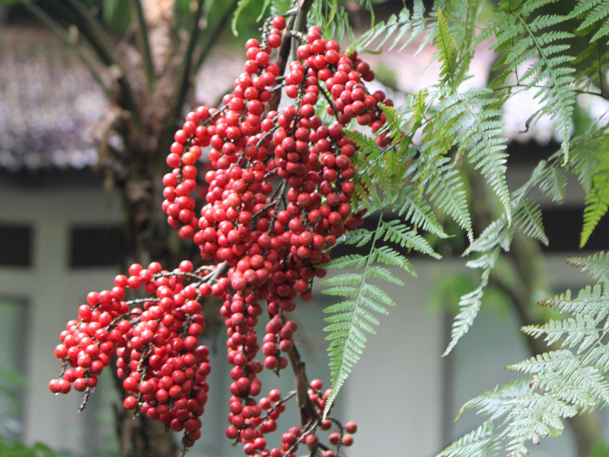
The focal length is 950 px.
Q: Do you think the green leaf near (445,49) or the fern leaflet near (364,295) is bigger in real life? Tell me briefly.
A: The fern leaflet, by longest dimension.
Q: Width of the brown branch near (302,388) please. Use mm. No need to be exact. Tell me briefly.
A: My estimate is 8 mm.
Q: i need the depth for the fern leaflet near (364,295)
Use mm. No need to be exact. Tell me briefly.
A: That's 571 mm.
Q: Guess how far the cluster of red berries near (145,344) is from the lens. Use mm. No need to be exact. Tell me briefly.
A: Depth: 575 mm.
